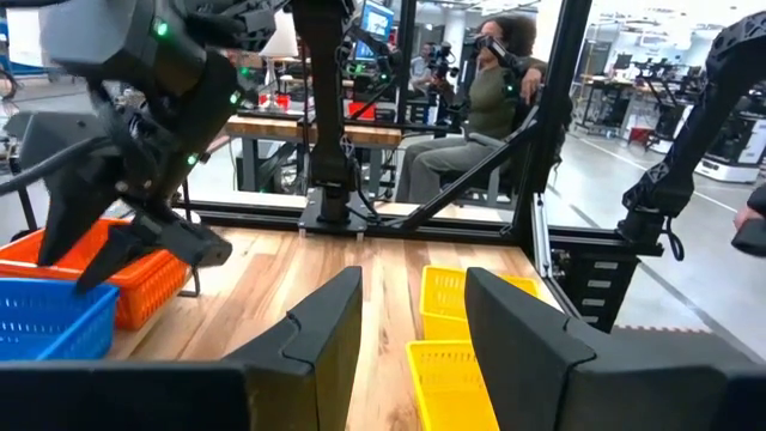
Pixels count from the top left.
The forward distance from the fingertips along the gripper's axis to the blue basket at pixel <56, 322> is 22.1 centimeters.
To center the blue basket at pixel <56, 322> on the tool axis, the gripper moves 33.4 centimeters to the left and 16.9 centimeters down.
